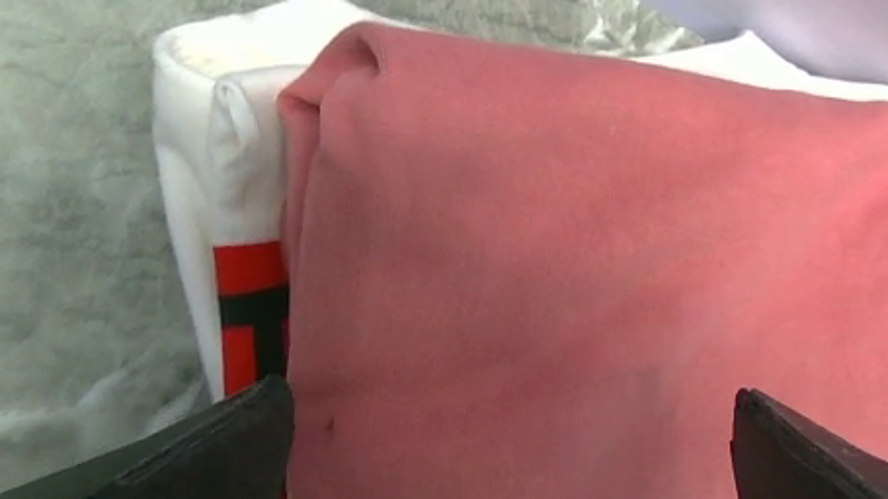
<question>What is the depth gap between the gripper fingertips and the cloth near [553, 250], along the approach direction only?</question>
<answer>2.9 cm</answer>
